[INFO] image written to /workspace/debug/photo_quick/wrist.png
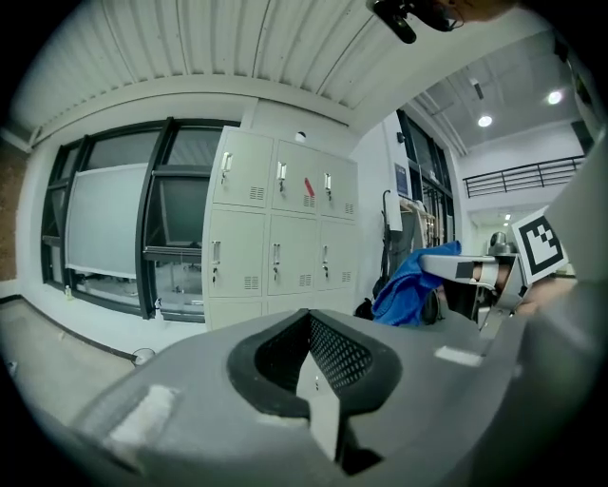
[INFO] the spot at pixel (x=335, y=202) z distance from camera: 33.5 inches
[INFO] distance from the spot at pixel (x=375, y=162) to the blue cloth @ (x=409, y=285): 74.6 inches
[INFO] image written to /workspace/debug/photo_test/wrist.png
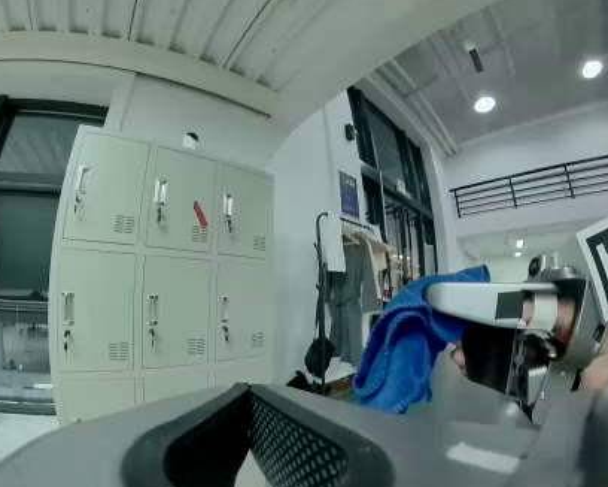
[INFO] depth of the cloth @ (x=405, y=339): 6.5 inches
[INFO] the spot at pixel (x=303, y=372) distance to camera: 61.3 inches
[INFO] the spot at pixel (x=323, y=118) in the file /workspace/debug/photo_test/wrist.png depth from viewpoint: 93.5 inches
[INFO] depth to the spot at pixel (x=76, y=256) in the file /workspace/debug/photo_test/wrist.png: 18.9 inches
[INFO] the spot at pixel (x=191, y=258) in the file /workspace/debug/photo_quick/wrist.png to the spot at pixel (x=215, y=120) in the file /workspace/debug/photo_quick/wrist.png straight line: 61.1 inches
